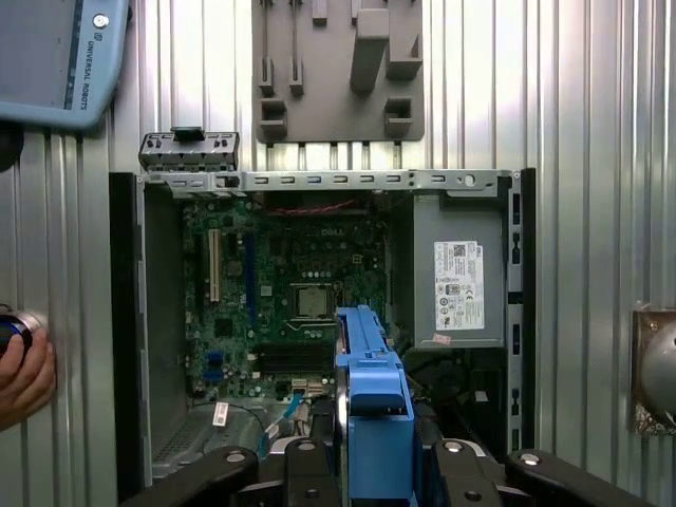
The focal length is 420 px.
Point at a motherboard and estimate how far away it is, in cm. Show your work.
Pixel: (270, 274)
Edge pixels: (186, 300), (387, 297)
Apparent size = √((387 − 186)² + (300 − 297)²) = 201 px
Actual size ≈ 24.3 cm
Distance from the camera = focal length × actual size / apparent size = 420 × 24.3 / 201 = 50.8 cm
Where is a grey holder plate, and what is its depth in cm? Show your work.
Pixel: (327, 95)
Edge pixels: (255, 71), (421, 71)
Apparent size = 421 − 255 = 166 px
Actual size ≈ 19.8 cm
Distance from the camera = focal length × actual size / apparent size = 420 × 19.8 / 166 = 50.1 cm
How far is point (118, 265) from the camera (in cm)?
34.8
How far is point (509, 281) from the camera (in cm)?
35.7
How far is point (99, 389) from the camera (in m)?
0.524
